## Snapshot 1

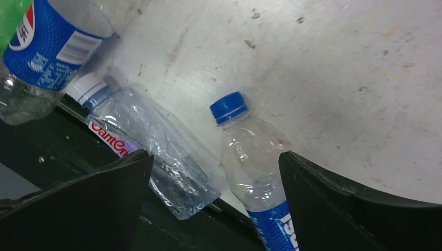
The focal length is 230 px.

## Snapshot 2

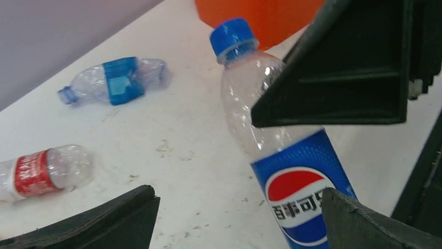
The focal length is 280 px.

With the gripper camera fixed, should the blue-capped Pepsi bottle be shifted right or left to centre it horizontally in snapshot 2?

left

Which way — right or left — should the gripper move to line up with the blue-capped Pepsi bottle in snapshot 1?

left

